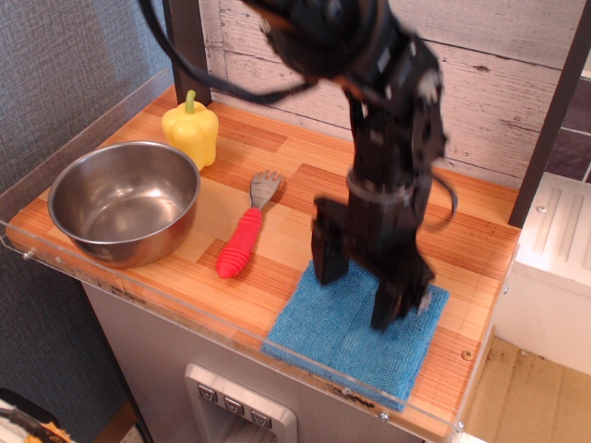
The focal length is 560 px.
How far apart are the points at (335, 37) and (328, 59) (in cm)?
1.0
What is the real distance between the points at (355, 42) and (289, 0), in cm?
3.7
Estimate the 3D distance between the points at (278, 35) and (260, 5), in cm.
3.3
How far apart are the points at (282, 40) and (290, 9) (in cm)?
3.7
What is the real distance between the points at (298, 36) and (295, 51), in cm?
0.6
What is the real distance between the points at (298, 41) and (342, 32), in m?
0.02
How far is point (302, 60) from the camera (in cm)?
22.6
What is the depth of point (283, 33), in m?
0.23
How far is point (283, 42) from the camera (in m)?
0.23
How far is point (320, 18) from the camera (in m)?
0.20
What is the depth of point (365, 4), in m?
0.21
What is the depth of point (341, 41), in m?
0.21
